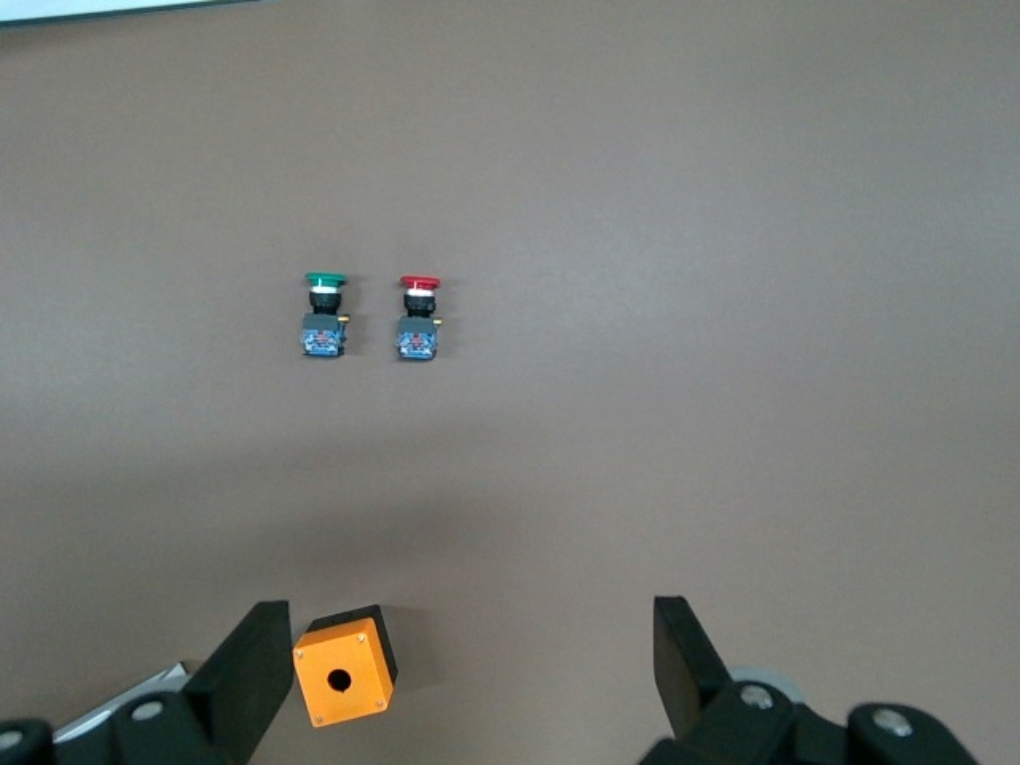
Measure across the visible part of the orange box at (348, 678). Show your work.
True size ≈ 9.5 cm
Edges: (333, 616), (358, 717)
Size in the image = √((358 − 333)² + (717 − 616)²) = 104 px
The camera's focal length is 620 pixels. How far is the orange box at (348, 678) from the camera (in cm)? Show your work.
Depth = focal length × true size ÷ size in the image = 620 × 9.5 ÷ 104 = 56.6 cm
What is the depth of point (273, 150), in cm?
59.1
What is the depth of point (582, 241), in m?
0.602
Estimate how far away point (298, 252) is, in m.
0.598
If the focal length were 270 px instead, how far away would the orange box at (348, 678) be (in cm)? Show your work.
Depth = focal length × true size ÷ size in the image = 270 × 9.5 ÷ 104 = 24.7 cm
